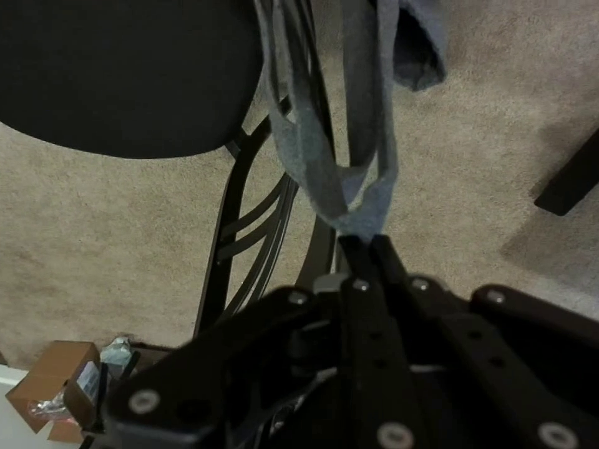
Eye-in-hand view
1. Can you tell how far the surface at (x=79, y=58) is from the camera?
about 61.7 centimeters
2. Can you tell how far the chair seat at (x=113, y=69) is from the camera?
about 62.1 centimeters
3. Can you tell how far the surface at (x=448, y=181) is from the camera?
about 116.3 centimeters
4. Can you tell how far the surface at (x=120, y=29) is from the camera?
about 58.5 centimeters
